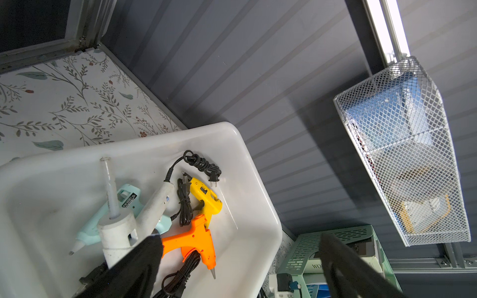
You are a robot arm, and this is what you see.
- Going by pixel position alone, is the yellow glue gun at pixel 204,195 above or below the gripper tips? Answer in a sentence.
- The yellow glue gun at pixel 204,195 appears above the gripper tips in the picture.
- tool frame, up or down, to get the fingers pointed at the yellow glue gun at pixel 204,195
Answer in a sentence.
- To aim directly at the yellow glue gun at pixel 204,195, the end effector must shift, in its own frame, down.
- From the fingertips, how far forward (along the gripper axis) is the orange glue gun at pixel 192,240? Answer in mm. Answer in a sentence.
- The orange glue gun at pixel 192,240 lies ahead of the gripper tips, along the gripper axis, by 159 millimeters.
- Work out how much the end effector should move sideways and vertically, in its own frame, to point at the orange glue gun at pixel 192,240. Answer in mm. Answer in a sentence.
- The in-plane displacement from the gripper axis to the orange glue gun at pixel 192,240 amounts to 91 millimeters left and 216 millimeters down.
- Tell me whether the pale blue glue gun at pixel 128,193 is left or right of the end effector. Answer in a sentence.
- The pale blue glue gun at pixel 128,193 is positioned to the gripper's left.
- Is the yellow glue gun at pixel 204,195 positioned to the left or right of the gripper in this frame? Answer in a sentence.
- In this image, the yellow glue gun at pixel 204,195 sits on the gripper's left.
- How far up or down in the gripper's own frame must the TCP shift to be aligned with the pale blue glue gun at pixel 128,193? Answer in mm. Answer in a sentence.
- The gripper's vertical error to the pale blue glue gun at pixel 128,193, expressed in its own frame, is 111 millimeters down.
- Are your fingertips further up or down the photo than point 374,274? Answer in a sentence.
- The fingertips are further up in the photo.
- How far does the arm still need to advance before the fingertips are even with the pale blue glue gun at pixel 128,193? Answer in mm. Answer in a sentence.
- Only counting the approach direction, the pale blue glue gun at pixel 128,193 is forward of the fingertip plane by 168 millimeters.
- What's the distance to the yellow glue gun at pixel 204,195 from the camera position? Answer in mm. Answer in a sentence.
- The range from the camera to the yellow glue gun at pixel 204,195 is 409 millimeters.
